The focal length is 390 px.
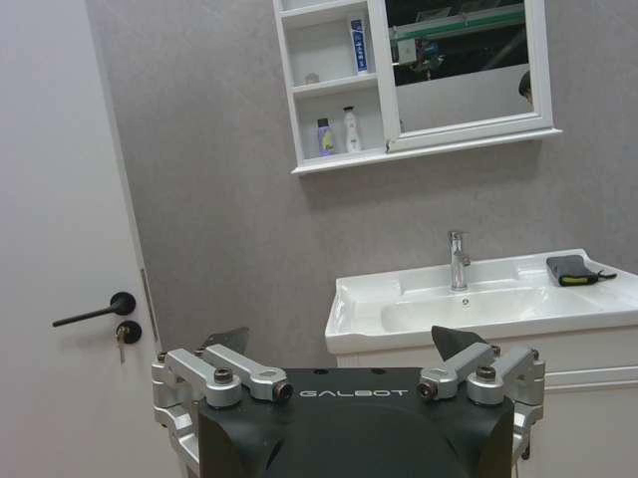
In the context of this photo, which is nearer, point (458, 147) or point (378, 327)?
point (378, 327)

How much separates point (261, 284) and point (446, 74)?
0.902m

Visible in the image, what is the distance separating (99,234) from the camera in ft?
2.691

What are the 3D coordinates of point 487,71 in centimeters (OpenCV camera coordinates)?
(49.5, -51.4, 114.9)

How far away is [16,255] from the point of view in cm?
80.9

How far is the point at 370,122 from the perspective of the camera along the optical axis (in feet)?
4.183

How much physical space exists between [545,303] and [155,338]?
40.95 inches

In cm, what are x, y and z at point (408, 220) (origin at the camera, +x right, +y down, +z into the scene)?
(29.1, -7.9, 129.9)

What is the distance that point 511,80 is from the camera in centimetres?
114.4

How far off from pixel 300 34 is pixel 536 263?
1.057 metres

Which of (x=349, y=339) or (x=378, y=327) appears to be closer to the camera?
(x=349, y=339)

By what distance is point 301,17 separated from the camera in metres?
1.194

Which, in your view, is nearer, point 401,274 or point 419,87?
point 419,87

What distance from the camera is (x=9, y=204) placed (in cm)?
79.9

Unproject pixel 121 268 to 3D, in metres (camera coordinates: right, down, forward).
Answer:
(-0.427, 0.052, 0.832)

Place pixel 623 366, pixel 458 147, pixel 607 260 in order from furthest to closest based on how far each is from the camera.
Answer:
pixel 607 260 → pixel 458 147 → pixel 623 366

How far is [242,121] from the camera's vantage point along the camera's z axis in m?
1.319

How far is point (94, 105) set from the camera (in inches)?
31.33

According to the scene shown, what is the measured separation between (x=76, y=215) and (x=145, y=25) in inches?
33.53

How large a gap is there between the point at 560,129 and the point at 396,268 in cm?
63.4

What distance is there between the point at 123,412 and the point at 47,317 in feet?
0.874

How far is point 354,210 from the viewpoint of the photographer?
1.313 m

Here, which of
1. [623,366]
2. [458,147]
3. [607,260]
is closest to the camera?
[623,366]
